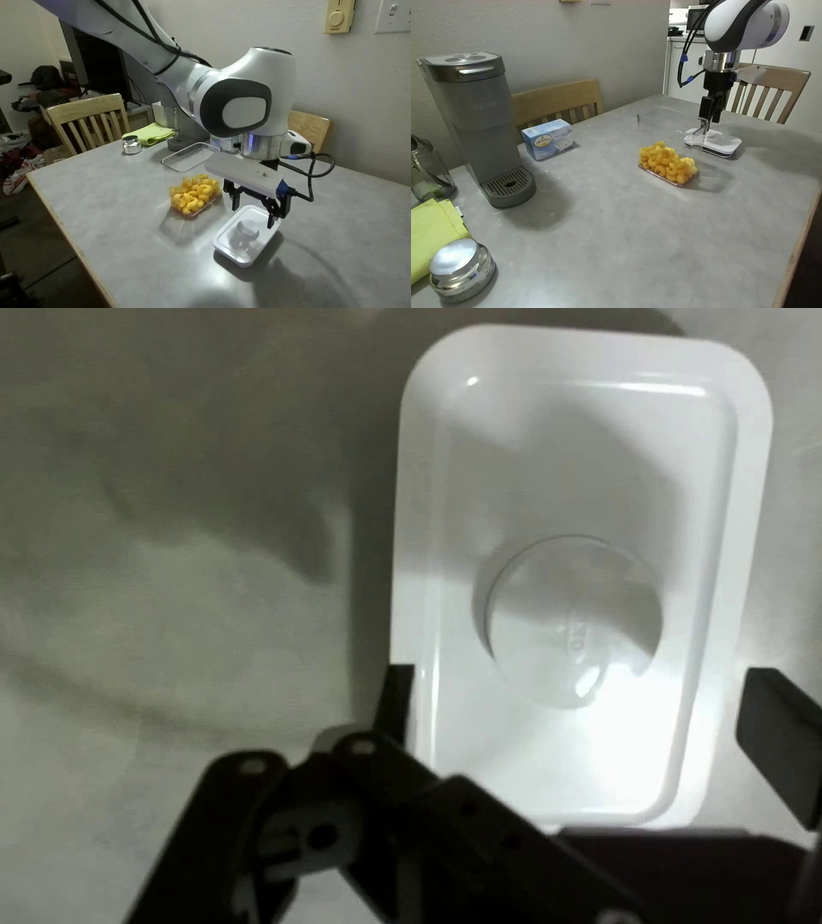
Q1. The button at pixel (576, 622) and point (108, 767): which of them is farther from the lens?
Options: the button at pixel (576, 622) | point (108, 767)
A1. point (108, 767)

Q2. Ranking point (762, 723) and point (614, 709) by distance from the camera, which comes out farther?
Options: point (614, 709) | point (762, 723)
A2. point (614, 709)

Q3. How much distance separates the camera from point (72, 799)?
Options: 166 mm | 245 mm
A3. 245 mm

